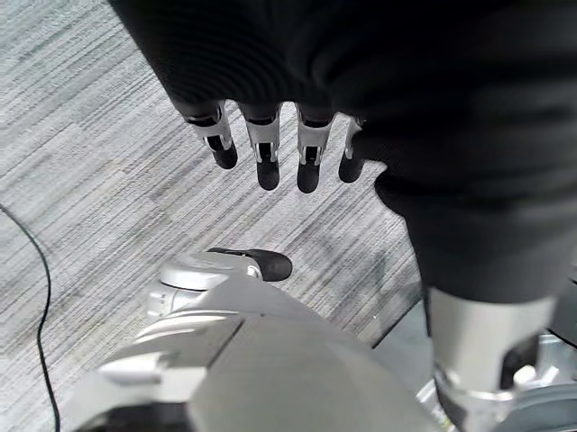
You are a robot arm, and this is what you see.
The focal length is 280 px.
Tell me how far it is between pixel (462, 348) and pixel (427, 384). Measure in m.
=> around 0.469 m
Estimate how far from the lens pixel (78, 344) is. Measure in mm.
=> around 482 mm
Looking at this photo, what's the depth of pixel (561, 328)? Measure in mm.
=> around 357 mm
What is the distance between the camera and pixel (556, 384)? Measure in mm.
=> around 359 mm
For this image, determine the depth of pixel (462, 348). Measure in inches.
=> around 3.0 in
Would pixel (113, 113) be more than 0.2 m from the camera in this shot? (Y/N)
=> Y
